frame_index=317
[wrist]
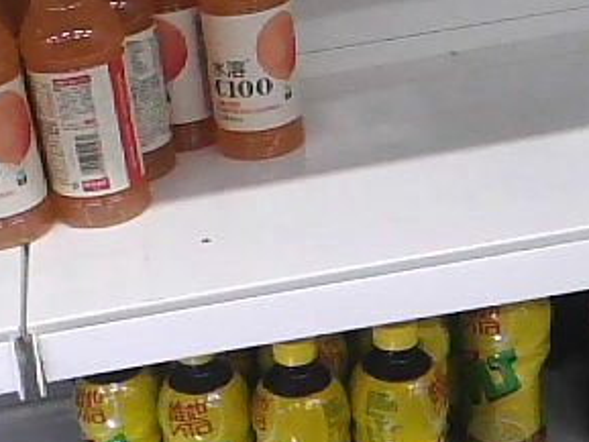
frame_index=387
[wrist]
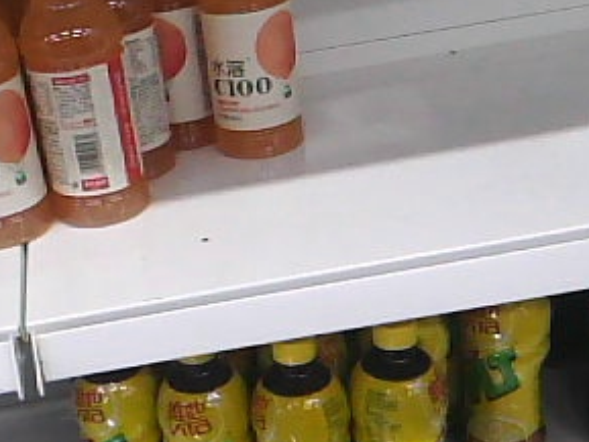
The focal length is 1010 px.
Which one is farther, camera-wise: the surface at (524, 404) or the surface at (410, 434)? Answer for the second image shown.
surface at (524, 404)
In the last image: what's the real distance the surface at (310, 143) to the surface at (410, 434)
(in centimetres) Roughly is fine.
22
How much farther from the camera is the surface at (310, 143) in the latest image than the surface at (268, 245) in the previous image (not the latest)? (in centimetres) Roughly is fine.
14
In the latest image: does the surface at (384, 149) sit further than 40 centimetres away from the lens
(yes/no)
yes
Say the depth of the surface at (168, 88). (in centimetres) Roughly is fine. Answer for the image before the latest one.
72
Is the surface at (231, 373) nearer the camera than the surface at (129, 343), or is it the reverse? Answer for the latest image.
surface at (129, 343)
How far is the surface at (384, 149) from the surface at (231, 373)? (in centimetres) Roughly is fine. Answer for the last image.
19
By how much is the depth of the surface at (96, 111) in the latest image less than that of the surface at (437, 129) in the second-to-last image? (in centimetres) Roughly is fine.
13
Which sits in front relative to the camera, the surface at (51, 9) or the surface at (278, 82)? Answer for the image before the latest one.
surface at (51, 9)
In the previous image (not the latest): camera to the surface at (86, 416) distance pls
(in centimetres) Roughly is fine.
72
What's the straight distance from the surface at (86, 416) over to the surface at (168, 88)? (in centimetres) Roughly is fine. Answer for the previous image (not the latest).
25
